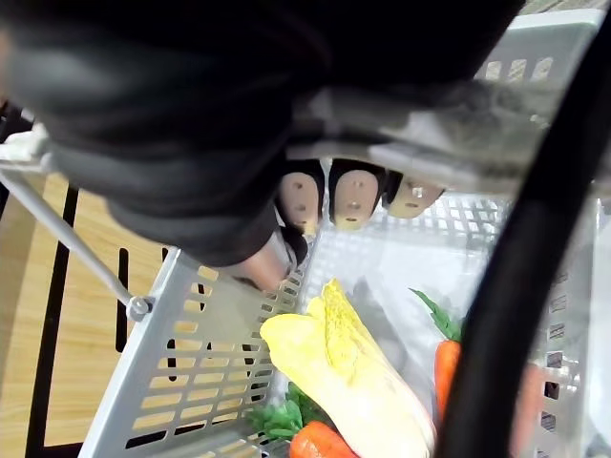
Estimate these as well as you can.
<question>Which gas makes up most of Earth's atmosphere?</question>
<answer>Nitrogen makes up most of Earth's atmosphere.</answer>
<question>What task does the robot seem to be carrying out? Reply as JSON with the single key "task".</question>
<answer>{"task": "handling vegetables in a basket"}</answer>
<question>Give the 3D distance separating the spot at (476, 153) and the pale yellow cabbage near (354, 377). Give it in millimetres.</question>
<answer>186 mm</answer>
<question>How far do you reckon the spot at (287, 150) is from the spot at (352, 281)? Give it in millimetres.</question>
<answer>262 mm</answer>
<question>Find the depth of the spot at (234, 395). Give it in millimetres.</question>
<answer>263 mm</answer>
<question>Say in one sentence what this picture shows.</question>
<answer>A dark robotic hand with pale fingertip pads reaches over a light grey plastic basket holding a pale yellow leafy vegetable and orange carrot-like items.</answer>
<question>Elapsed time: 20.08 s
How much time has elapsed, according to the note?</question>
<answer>The elapsed time is 20.08 s.</answer>
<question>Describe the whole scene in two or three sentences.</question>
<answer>A black robotic hand fills the top of the view, above a light grey basket with slotted sides. Inside the basket are a pale yellow and white leafy vegetable and some orange vegetables with green tops. A light wooden surface with dark slots can be seen on the left.</answer>
